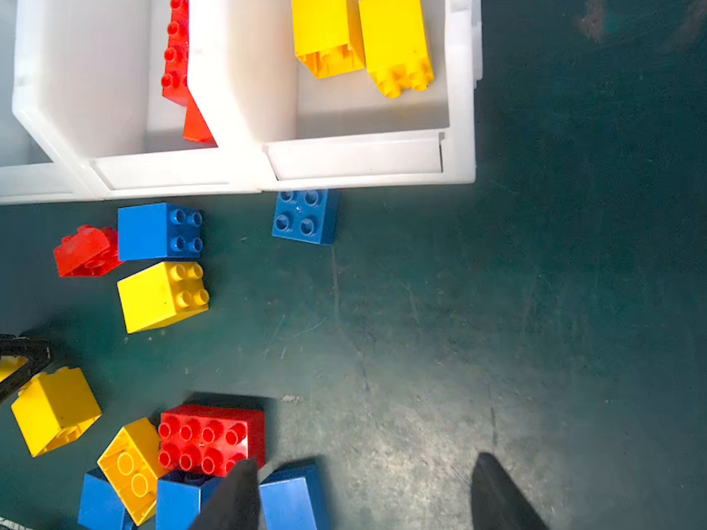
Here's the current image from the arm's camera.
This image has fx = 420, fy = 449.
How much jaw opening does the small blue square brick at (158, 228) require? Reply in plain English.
Around 3.3 centimeters, I'd say.
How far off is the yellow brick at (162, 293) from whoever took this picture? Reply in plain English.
Roughly 25.8 centimeters.
